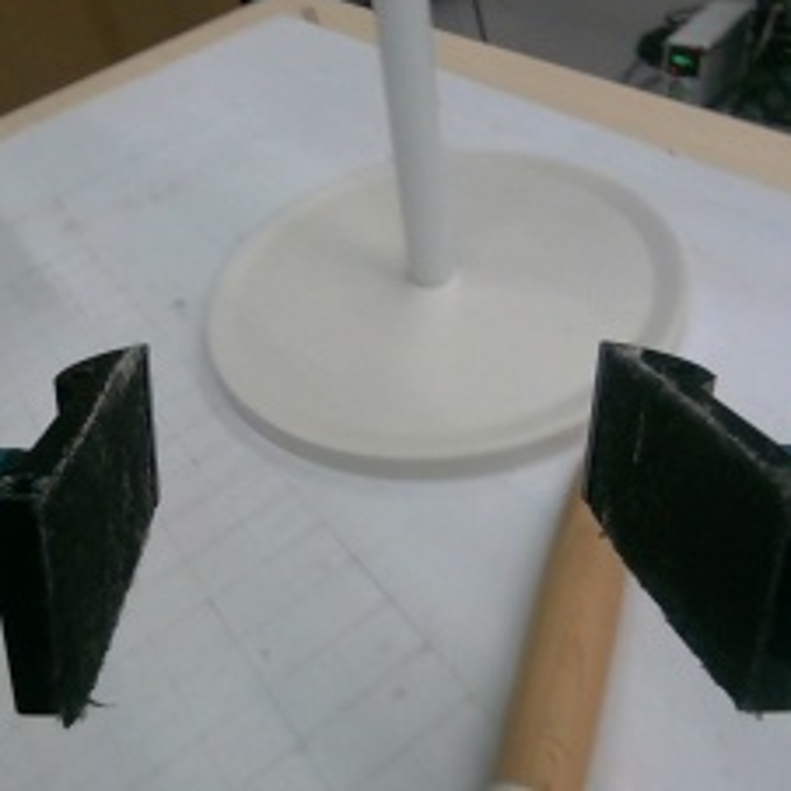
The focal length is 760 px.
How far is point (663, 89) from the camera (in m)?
1.528
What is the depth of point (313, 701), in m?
0.227
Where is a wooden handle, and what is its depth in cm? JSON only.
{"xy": [568, 649], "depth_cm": 20.3}
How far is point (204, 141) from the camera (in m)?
0.509
